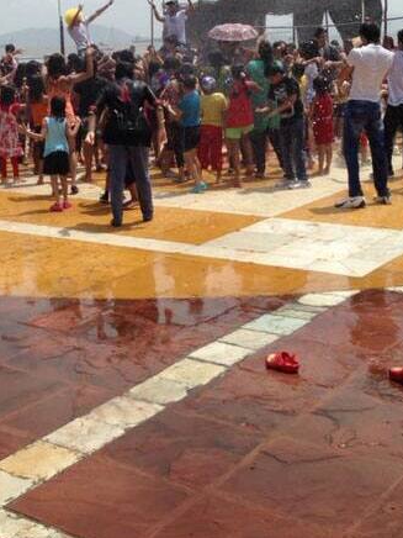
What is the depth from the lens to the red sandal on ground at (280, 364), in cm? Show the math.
Edge pixels: (265, 359), (299, 364)
Physical size across the view ≈ 18.8 cm
Size in pixels = √((299 - 265)² + (364 - 359)²) = 34 px
Focal length ≈ 920 px
Depth = focal length · physical size / size in pixels = 920 · 18.8 / 34 = 508.7 cm
